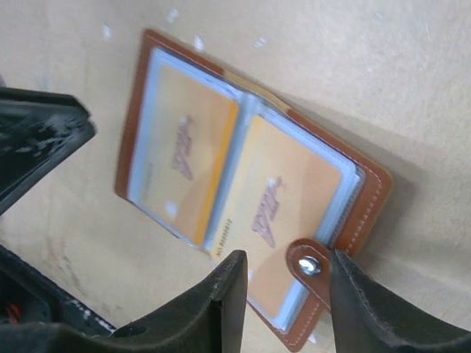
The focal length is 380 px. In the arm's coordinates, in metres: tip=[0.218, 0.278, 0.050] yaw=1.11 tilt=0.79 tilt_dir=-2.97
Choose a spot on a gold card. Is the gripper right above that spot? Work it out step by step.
Gold card: pixel (285, 183)
Spot straight below the gripper: (315, 239)
Gap right in the picture: about -0.017 m
Gap up in the picture: about 0.024 m
Picture right, in the arm's axes = (cos(yaw), sin(yaw)) = (cos(1.11), sin(1.11)) = (0.445, 0.896)
Picture up, in the arm's axes = (-sin(yaw), cos(yaw)) = (-0.896, 0.445)
Move = gap right * picture right + gap up * picture up = -0.017 * (0.445, 0.896) + 0.024 * (-0.896, 0.445) = (-0.029, -0.005) m
New position = tip + move = (0.218, 0.278) + (-0.029, -0.005) = (0.189, 0.273) m
Length of the move = sqrt((-0.029)^2 + (-0.005)^2) = 0.029 m
Lined up (within 0.02 m)? 0.029 >= 0.02, so no
